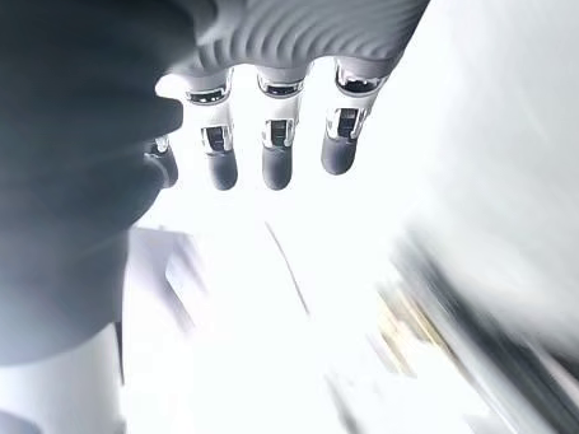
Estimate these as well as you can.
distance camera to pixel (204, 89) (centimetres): 14
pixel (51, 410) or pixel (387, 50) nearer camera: pixel (51, 410)
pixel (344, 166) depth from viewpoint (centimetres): 18
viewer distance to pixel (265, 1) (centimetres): 8
